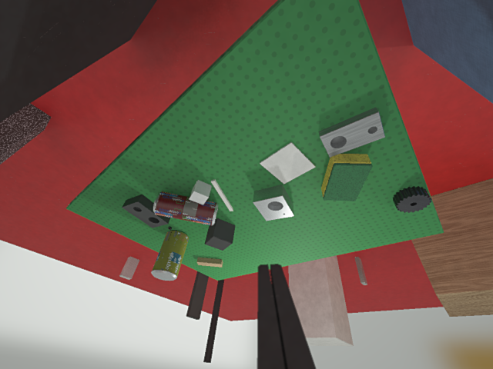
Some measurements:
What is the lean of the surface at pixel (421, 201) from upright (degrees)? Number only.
90
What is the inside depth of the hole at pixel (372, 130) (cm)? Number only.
0.7
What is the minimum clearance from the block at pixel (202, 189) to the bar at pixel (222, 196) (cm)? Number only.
0.7
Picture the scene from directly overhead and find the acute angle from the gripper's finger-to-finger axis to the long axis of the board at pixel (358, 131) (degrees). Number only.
32
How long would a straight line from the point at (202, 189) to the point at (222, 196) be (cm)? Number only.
5.2
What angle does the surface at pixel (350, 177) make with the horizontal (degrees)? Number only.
0
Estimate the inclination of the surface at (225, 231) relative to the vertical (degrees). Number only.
0
